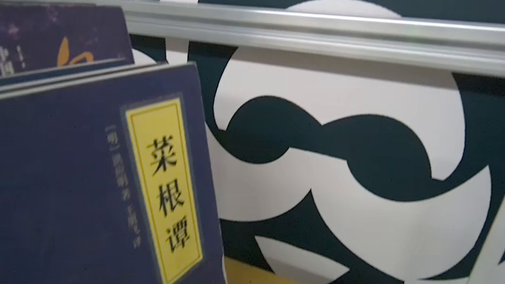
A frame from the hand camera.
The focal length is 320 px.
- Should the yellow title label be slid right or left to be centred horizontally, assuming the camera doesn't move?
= right
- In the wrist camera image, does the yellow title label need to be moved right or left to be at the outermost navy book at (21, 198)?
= left
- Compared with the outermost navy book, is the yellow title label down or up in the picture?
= up
